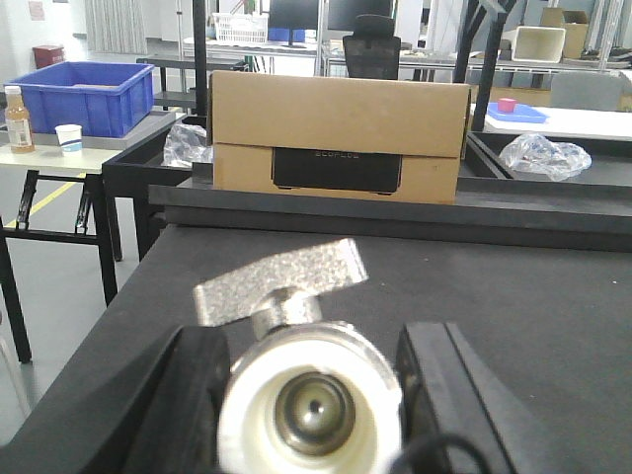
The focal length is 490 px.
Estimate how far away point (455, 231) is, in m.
0.920
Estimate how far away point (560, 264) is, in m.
0.872
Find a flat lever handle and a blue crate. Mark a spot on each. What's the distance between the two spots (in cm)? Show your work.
Flat lever handle: pixel (281, 281), depth ~ 15.5 cm
Blue crate: pixel (84, 94), depth ~ 140.2 cm
Gap in the image plane ~ 70.6 cm
Depth gap = 140.2 - 15.5 = 124.7 cm
Straight-line distance = sqrt(gap in the image plane**2 + depth gap**2) = sqrt(70.6**2 + 124.7**2) = 143.3 cm
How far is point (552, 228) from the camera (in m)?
0.908
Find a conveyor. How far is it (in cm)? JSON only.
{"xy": [513, 297], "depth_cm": 76.8}
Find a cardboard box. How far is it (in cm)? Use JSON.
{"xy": [336, 133], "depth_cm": 87.9}
